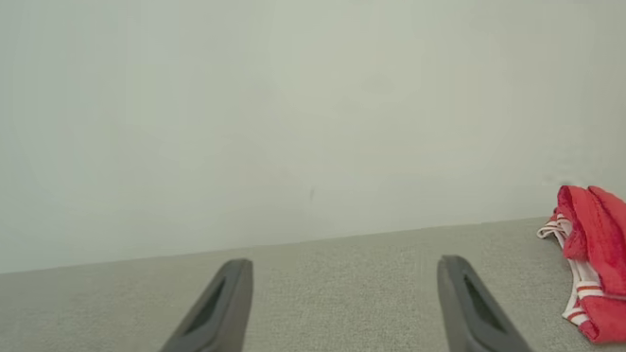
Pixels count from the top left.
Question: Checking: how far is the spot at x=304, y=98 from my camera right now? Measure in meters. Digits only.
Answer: 0.636

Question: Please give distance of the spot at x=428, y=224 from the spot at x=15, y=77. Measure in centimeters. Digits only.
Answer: 61.5

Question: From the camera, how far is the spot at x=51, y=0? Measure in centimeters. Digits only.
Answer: 67.4

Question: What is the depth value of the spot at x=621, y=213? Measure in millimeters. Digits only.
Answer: 327

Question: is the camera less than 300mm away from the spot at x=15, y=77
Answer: no

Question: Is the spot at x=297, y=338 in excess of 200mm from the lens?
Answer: yes

